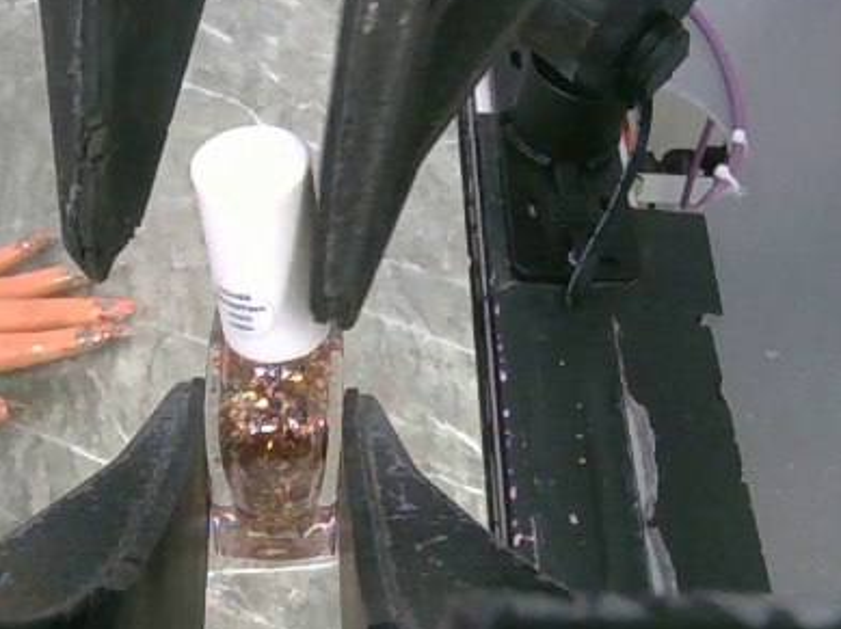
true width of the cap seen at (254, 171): 1.4 centimeters
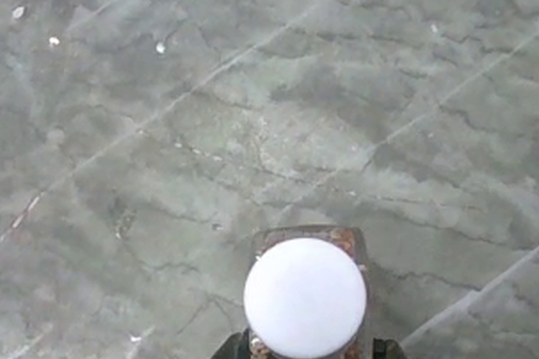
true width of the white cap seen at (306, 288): 1.5 centimeters
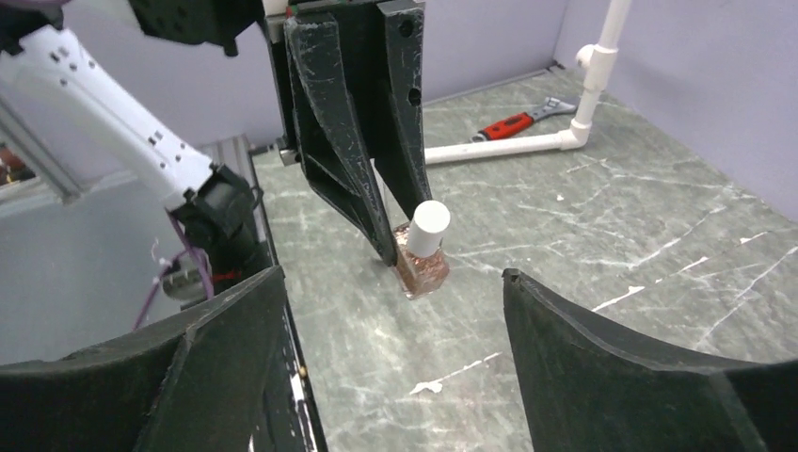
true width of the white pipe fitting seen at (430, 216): 1.5 centimeters
